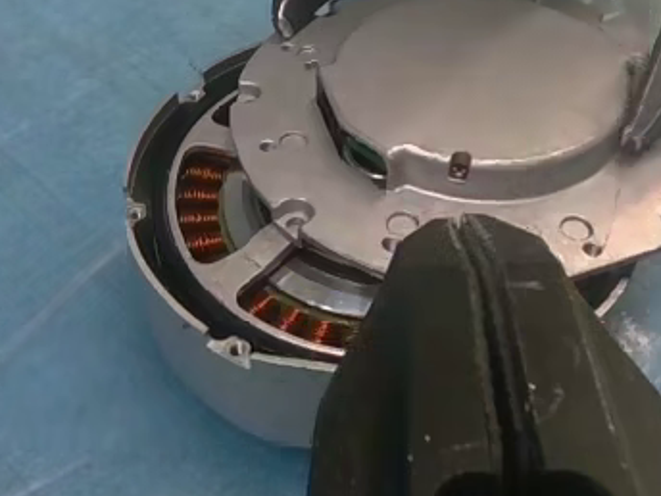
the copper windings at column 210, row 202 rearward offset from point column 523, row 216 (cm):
2.3
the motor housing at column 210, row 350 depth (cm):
12.4
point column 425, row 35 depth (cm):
14.3
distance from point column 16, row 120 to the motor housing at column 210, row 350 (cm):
13.1
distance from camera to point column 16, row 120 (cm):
22.0
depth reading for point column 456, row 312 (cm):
7.0
